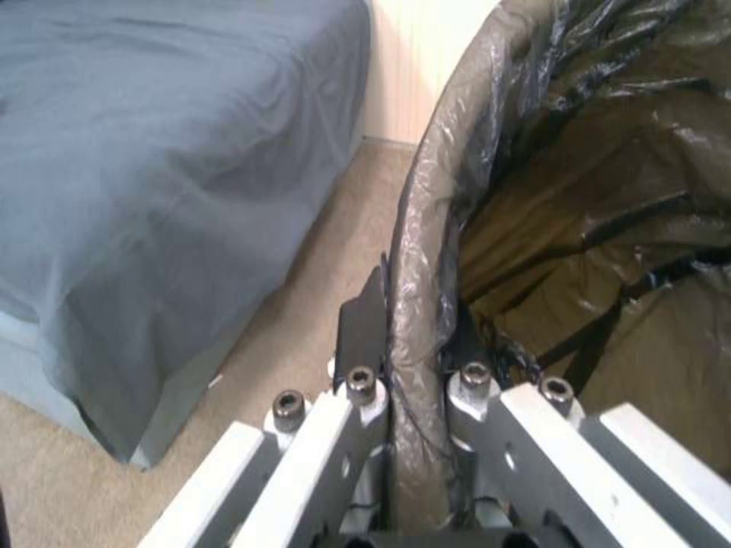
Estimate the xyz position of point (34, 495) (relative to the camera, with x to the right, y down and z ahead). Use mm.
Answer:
(-420, 204, 473)

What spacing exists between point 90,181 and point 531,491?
0.376 metres

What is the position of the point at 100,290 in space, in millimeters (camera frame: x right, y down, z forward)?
(-220, 6, 308)

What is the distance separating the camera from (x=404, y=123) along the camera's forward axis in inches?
37.90

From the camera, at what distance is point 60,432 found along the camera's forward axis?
526 mm

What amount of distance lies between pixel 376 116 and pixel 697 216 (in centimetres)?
85.7

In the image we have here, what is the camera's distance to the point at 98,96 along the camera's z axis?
0.419 meters

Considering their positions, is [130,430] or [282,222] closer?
[130,430]

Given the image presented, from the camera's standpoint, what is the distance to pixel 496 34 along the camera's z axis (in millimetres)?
125

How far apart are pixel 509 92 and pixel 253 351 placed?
54.6 centimetres

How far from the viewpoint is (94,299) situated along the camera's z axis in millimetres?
305

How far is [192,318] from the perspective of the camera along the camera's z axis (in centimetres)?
40.1

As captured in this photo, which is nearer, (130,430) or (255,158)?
(130,430)

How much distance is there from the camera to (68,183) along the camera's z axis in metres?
0.314

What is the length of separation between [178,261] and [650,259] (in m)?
0.379

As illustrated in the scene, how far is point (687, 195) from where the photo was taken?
0.182 metres

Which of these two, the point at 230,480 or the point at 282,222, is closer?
the point at 230,480

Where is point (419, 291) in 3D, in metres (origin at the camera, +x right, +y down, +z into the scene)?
(0.015, 0.002, 0.106)

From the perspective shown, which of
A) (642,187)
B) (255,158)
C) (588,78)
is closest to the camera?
(588,78)

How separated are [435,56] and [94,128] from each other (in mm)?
704

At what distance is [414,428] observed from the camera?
0.097 m

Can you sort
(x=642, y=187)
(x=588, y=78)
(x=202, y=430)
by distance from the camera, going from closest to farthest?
(x=588, y=78)
(x=642, y=187)
(x=202, y=430)

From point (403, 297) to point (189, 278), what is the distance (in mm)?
339
